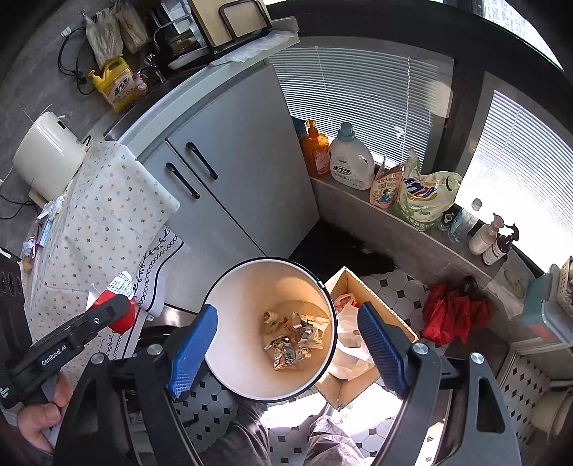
Quick one: depth of pixel x=182, y=298?
=> about 62.1 cm
what depth is pixel x=303, y=199 at
=> about 86.9 cm
Say the depth of pixel x=297, y=357.
=> about 47.8 cm
Check whether the distance from the camera to pixel x=190, y=265 is below 30 cm.
=> no
